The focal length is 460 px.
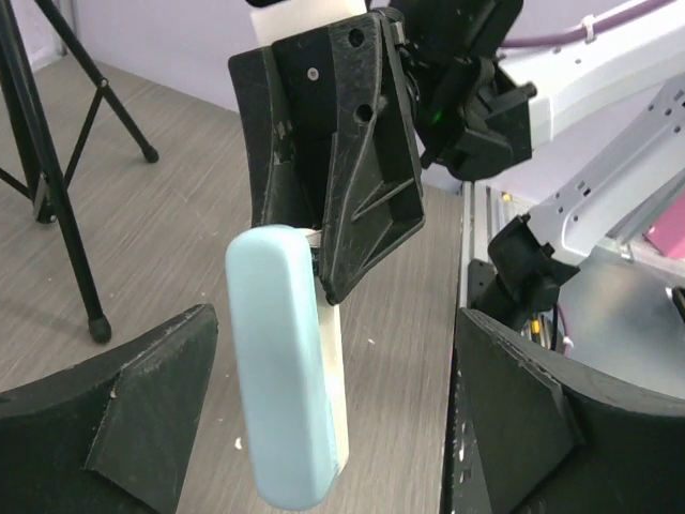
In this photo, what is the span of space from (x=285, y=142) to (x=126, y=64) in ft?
2.32

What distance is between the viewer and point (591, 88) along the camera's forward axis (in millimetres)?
321

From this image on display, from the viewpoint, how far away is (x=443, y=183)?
0.81 metres

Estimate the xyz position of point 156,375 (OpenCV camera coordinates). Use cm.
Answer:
(-4.0, 2.6, 10.0)

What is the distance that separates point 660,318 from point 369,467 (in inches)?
21.26

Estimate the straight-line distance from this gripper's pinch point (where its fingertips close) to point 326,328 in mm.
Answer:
42

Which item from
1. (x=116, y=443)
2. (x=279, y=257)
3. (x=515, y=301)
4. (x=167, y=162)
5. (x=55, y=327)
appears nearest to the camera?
(x=116, y=443)

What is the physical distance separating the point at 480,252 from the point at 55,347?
54.9 cm

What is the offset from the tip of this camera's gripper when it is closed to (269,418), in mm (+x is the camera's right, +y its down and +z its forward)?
(-23, 39, 16)

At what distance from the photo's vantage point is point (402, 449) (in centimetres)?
44.7

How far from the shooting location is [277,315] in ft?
0.52

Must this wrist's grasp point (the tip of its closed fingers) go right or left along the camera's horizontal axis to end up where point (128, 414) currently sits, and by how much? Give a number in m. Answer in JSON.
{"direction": "left", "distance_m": 0.037}

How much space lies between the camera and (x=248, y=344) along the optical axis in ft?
0.54

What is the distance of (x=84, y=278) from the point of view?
0.41 metres

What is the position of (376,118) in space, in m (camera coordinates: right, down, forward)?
(0.015, -0.060, 0.201)

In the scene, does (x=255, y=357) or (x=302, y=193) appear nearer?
(x=255, y=357)

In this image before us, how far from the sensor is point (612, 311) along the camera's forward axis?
0.68m

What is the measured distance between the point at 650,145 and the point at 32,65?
84.1 cm

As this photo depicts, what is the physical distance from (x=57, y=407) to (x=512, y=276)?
49.3 centimetres

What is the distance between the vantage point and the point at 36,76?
2.300 feet

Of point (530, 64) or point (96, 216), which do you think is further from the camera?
point (96, 216)

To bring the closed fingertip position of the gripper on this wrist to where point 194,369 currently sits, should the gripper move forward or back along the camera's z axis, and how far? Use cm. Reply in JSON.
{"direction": "back", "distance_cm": 2.3}

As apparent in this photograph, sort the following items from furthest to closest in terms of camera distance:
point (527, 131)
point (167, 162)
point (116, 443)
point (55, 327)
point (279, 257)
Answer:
point (167, 162)
point (55, 327)
point (527, 131)
point (279, 257)
point (116, 443)

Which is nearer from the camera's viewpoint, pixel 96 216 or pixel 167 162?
pixel 96 216

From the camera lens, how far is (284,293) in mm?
158

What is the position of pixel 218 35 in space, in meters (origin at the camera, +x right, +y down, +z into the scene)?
(-0.194, -0.348, 0.724)

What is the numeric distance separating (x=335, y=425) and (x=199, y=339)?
8.2cm
